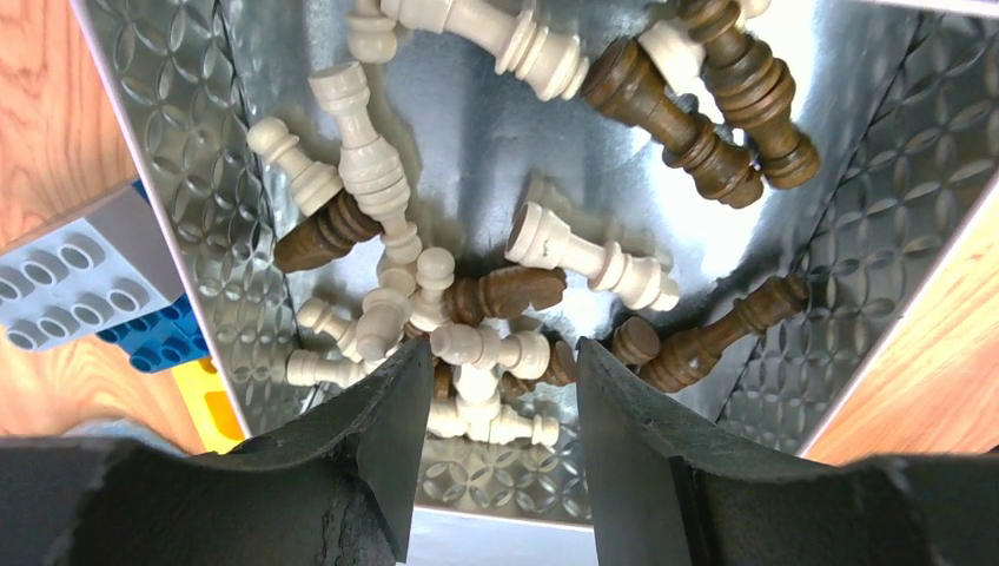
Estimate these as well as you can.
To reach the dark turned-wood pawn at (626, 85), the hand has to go right.
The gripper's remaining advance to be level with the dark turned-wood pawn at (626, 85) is 2.8 cm.
